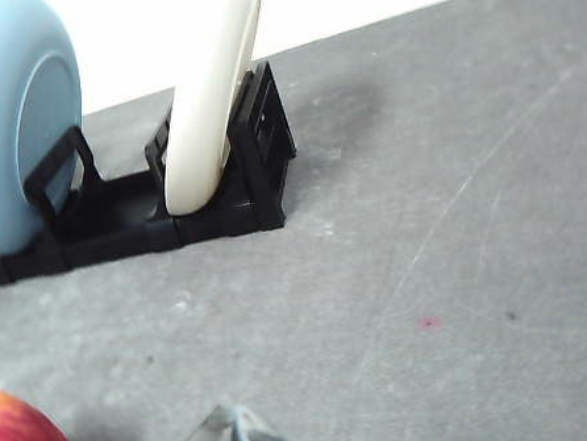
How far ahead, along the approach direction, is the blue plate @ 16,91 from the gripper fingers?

around 30.5cm

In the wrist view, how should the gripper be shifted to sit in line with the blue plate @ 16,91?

14.4cm to the left, 6.1cm up

